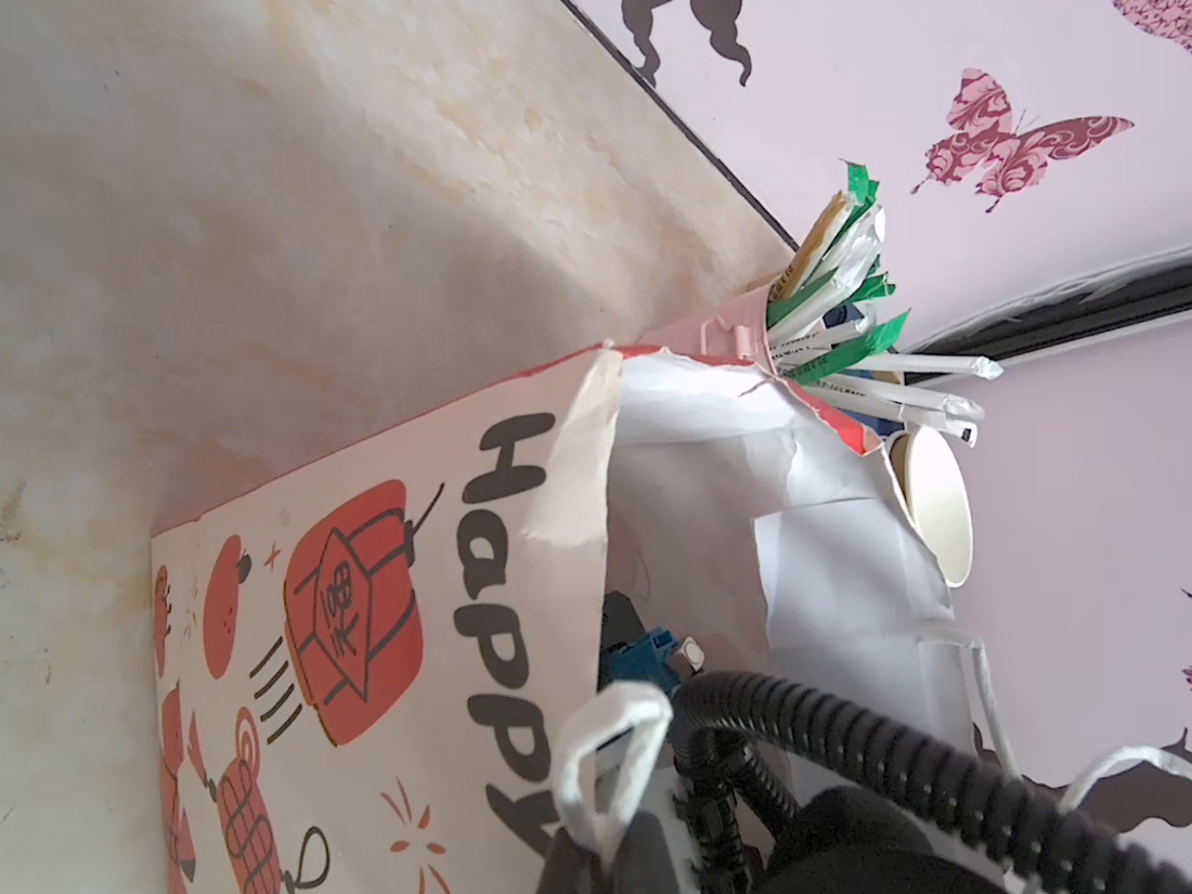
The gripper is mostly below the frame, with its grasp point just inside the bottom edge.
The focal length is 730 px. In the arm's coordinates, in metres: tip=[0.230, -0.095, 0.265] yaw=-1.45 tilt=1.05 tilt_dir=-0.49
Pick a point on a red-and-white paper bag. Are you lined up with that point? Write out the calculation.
Red-and-white paper bag: at (357, 679)
Going straight down, the gripper lands at: (104, 776)
Error right in the image ~ 0.001 m
Error up in the image ~ 0.025 m
Image right, in the arm's axes = (cos(yaw), sin(yaw)) = (cos(-1.45), sin(-1.45)) = (0.121, -0.993)
Image up, in the arm's axes = (-sin(yaw), cos(yaw)) = (0.993, 0.121)
Move = error right * image right + error up * image up = 0.001 * (0.121, -0.993) + 0.025 * (0.993, 0.121) = (0.025, 0.002) m
Goal = tip + move = (0.230, -0.095) + (0.025, 0.002) = (0.255, -0.093) m
Length of the move = sqrt(0.025**2 + 0.002**2) = 0.025 m
Lined up (within 0.02 m)? 0.025 >= 0.02, so no
